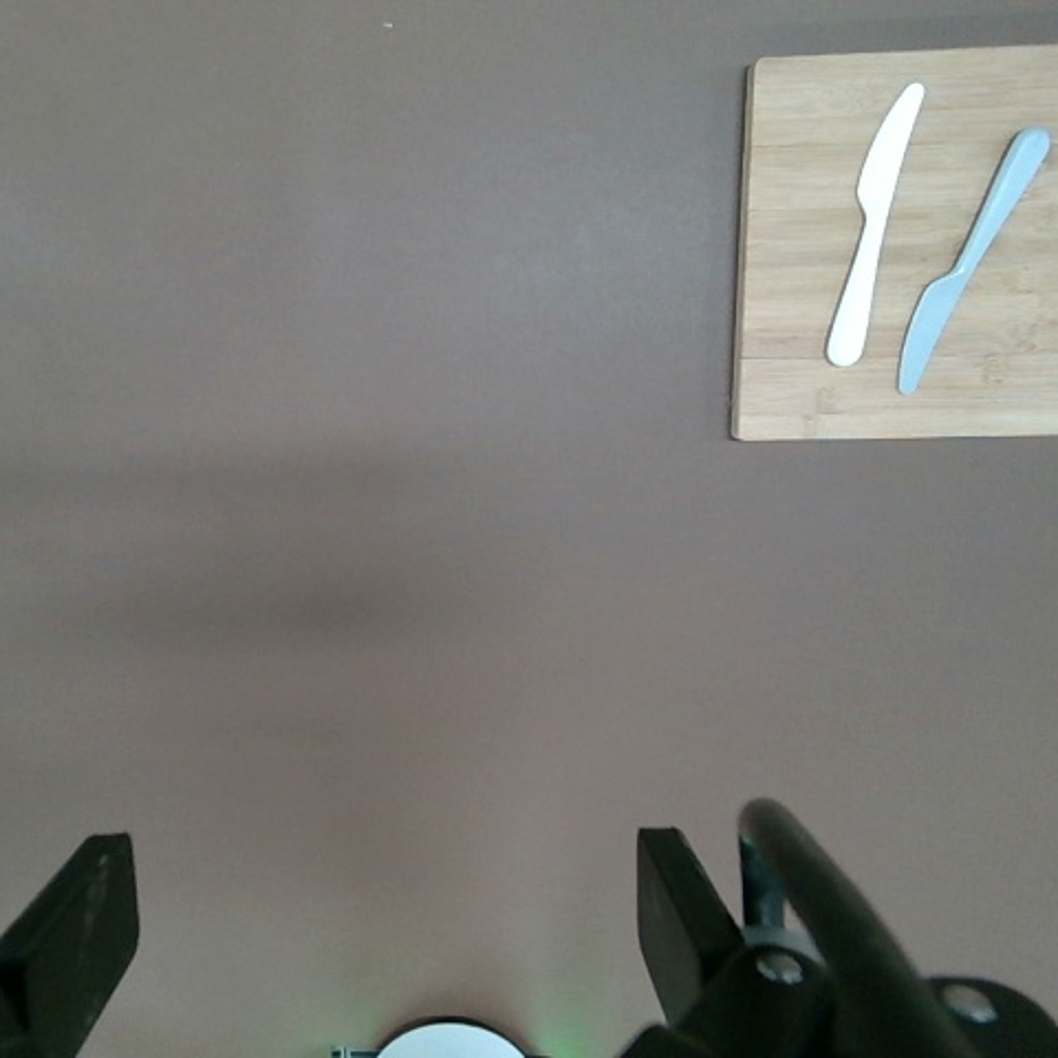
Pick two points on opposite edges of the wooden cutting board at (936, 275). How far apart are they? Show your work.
Real size ≈ 24.0 cm
Opposite edges: (934, 52), (939, 435)
Size in the image = √((939 − 934)² + (435 − 52)²) = 383 px
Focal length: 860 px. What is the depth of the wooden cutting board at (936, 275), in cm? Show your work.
Distance = focal length × real size / size in the image = 860 × 24.0 / 383 = 53.9 cm
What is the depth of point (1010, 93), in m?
0.53
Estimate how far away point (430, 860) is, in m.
0.67
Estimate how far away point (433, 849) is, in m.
0.67
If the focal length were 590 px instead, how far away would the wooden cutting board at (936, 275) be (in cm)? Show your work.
Distance = focal length × real size / size in the image = 590 × 24.0 / 383 = 37.0 cm
